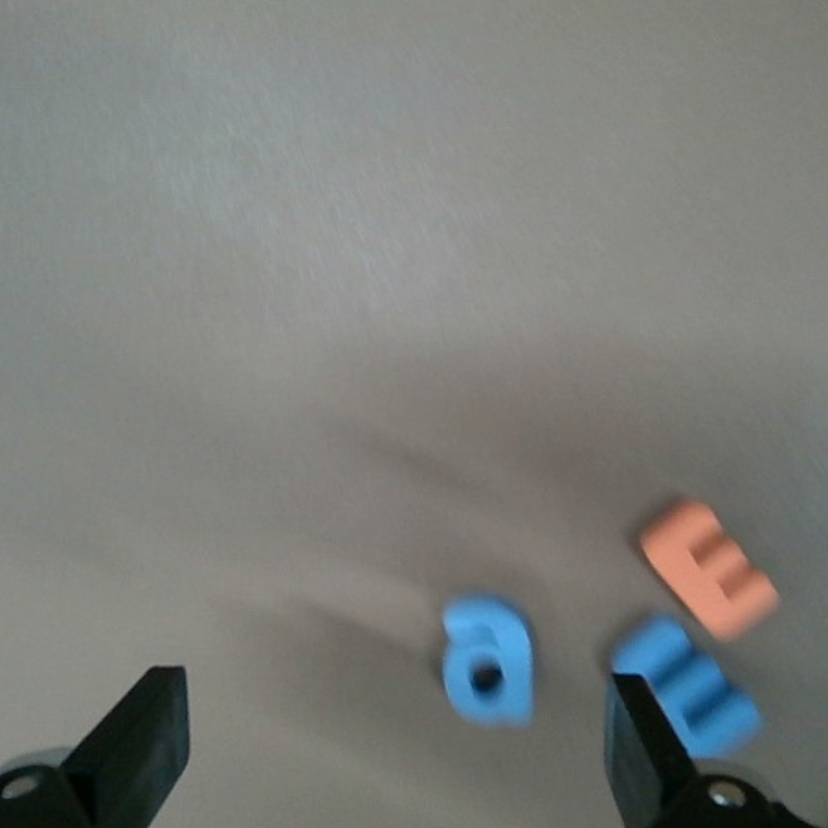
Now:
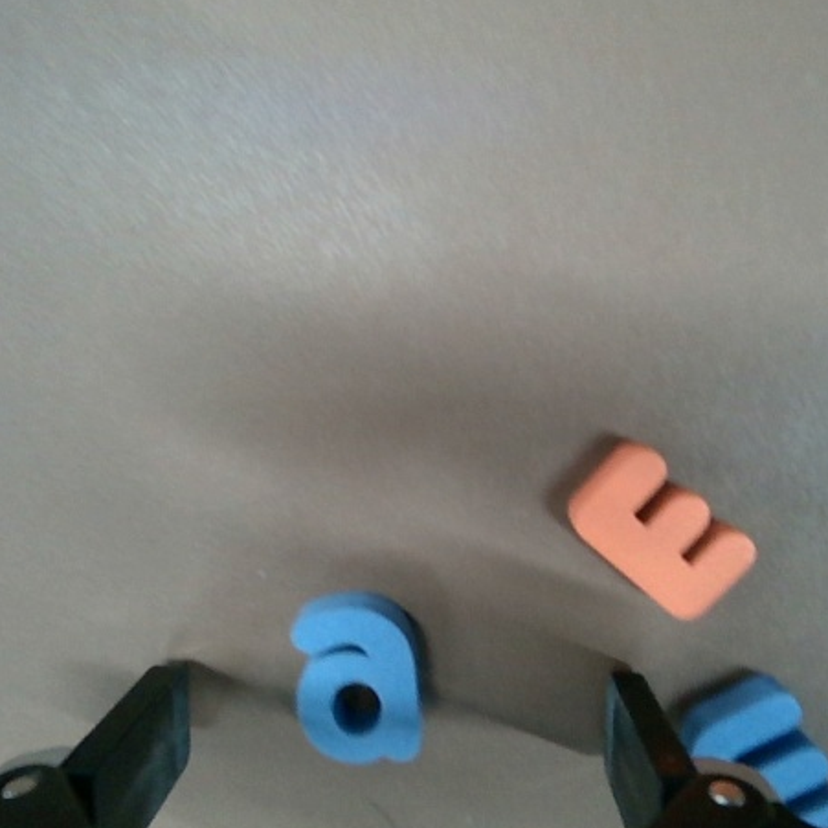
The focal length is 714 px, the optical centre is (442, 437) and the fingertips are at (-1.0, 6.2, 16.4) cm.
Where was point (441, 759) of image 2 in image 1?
[546, 729]
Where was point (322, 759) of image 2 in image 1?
[460, 720]
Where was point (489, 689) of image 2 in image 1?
[582, 680]
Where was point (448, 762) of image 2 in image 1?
[551, 732]
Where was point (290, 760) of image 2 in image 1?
[434, 719]
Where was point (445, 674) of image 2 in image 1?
[551, 665]
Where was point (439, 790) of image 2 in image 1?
[543, 753]
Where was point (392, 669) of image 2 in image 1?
[513, 656]
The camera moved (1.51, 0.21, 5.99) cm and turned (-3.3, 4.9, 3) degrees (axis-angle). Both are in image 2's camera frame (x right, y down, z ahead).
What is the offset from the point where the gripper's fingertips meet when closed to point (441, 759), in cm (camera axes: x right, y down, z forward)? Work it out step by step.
Match in image 1: (546, 729)
Lens distortion: small
Without the rotation = (546, 729) rotated by (3.3, -4.9, -3) degrees = (496, 676)
Parallax in y = 676 - 759 = -83 px
Pixels from centre = 676 - 437 = 239 px
Depth = (focal length * move down - pixels from centre * move ahead) / parallax = (714 * 0.21 - 239 * 5.99) / (-83) = (149.94 - 1431.61) / (-83) = -1281.67 / (-83) = 15.4 cm
Right of the camera = (x - centre x) * depth / focal length = (441 - 442) * 15.4 / 714 = 0.0 cm
Down from the camera = (y - centre y) * depth / focal length = (759 - 437) * 15.4 / 714 = 6.9 cm
From the fingertips = (right, down, depth) - fingertips = (0.0, 6.9, 15.4) - (-1.0, 6.2, 16.4) = (1.0, 0.7, -1.0) cm
If I closed now, would that point be between the fingertips? yes
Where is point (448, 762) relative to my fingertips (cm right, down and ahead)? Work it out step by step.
Match in image 1: (551, 732)
Lens distortion: small
Without the rotation = (551, 732) rotated by (3.3, -4.9, -3) degrees = (501, 678)
Parallax in y = 678 - 762 = -84 px
Pixels from centre = 678 - 437 = 241 px
Depth = (focal length * move down - pixels from centre * move ahead) / parallax = (714 * 0.21 - 241 * 5.99) / (-84) = (149.94 - 1443.59) / (-84) = -1293.65 / (-84) = 15.4 cm
Right of the camera = (x - centre x) * depth / focal length = (448 - 442) * 15.4 / 714 = 0.1 cm
Down from the camera = (y - centre y) * depth / focal length = (762 - 437) * 15.4 / 714 = 7.0 cm
From the fingertips = (right, down, depth) - fingertips = (0.1, 7.0, 15.4) - (-1.0, 6.2, 16.4) = (1.1, 0.8, -1.0) cm
If I closed now, would that point be between the fingertips? yes
